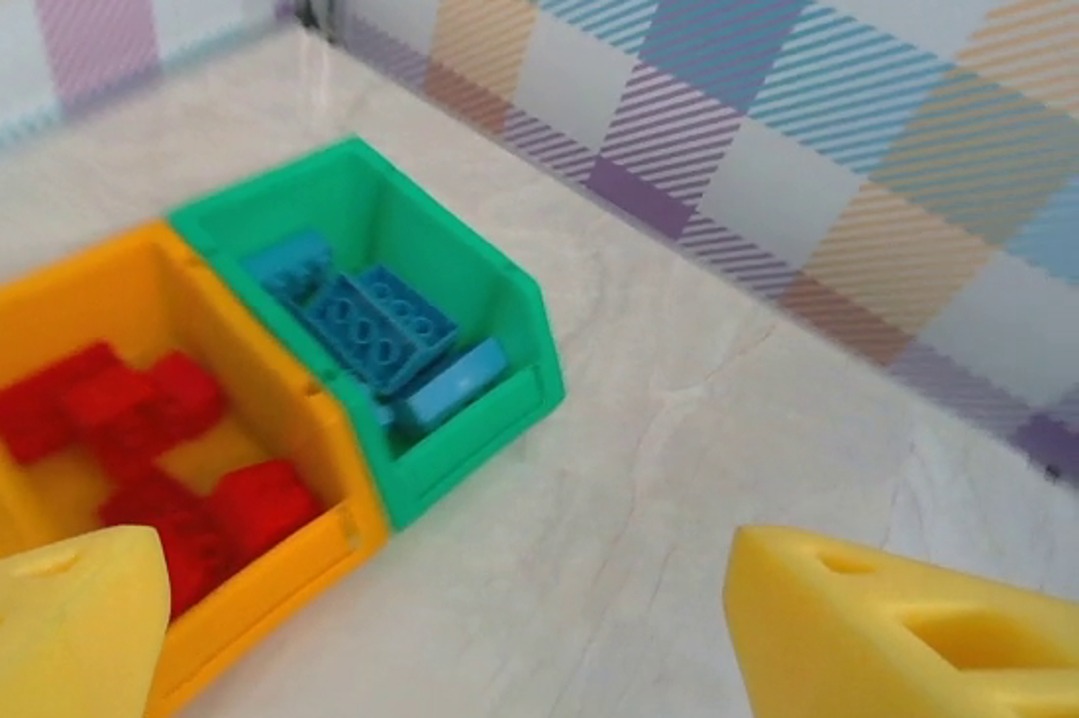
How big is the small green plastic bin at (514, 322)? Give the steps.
Actual size ≈ 18.4 cm
Opposite edges: (287, 163), (497, 450)
Apparent size = sqrt((497 - 287)^2 + (450 - 163)^2) = 356 px
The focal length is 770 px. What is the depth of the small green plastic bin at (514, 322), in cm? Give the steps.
Depth = focal length * actual size / apparent size = 770 * 18.4 / 356 = 39.8 cm
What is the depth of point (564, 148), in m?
0.642
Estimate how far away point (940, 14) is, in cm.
43.2
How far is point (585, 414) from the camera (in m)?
0.429
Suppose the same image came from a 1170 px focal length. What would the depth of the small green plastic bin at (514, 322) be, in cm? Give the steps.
Depth = focal length * actual size / apparent size = 1170 * 18.4 / 356 = 60.5 cm
